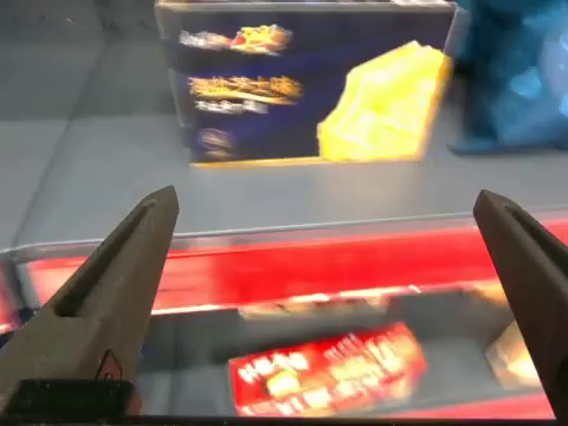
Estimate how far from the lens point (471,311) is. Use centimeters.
Roughly 64.0 centimeters from the viewpoint.
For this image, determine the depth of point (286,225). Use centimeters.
Somewhere near 23.4 centimeters.
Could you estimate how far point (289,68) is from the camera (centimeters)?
Looks like 22.4 centimeters.
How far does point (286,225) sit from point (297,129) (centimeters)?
It comes to 6.6 centimeters.
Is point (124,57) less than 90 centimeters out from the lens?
Yes.
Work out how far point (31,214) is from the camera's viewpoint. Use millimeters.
243 millimeters.
